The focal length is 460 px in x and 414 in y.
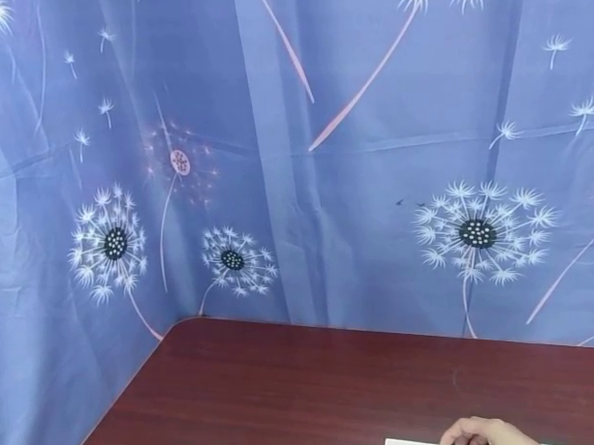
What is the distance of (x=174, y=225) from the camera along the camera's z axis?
2.524 feet

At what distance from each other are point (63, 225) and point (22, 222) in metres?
0.06

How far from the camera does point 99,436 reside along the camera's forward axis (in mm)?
629

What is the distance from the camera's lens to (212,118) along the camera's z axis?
61.4 centimetres

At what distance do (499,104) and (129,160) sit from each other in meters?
0.49

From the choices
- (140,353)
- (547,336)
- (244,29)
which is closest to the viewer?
(244,29)

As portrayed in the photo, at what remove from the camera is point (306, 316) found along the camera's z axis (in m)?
0.77

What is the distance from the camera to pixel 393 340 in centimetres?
73.1

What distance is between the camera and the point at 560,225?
556 millimetres

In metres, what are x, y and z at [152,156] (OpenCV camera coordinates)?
(-0.211, -0.107, 0.705)

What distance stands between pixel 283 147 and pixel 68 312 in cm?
34.1

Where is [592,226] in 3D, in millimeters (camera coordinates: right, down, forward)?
(365, 5, 547)

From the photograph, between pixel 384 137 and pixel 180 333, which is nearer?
pixel 384 137

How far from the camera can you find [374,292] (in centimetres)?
69.8

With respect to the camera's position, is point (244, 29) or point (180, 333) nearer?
point (244, 29)

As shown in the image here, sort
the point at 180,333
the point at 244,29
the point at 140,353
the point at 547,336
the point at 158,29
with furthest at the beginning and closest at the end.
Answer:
the point at 180,333, the point at 140,353, the point at 547,336, the point at 158,29, the point at 244,29

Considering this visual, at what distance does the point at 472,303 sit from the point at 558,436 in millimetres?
216

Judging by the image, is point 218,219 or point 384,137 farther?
point 218,219

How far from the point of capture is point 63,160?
542 millimetres

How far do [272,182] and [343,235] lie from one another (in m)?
0.13

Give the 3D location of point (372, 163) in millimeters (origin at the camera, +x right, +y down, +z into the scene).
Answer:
(94, -81, 575)

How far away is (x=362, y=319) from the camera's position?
0.74 metres

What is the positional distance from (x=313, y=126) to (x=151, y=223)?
0.33 m
